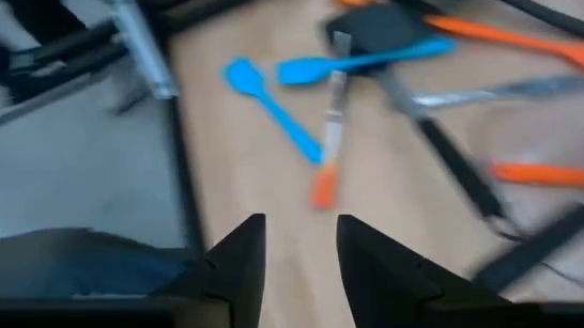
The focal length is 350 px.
> Need depth of the blue spatulas seen at x=279, y=110 from the camera. (in millimeters)
It's 431 millimeters away.
> Need depth of point x=95, y=194 from the camera. (in millimeters)
It's 1393 millimeters away.
> Need depth of point x=229, y=206 from the camera. (in millimeters)
It's 404 millimeters away.
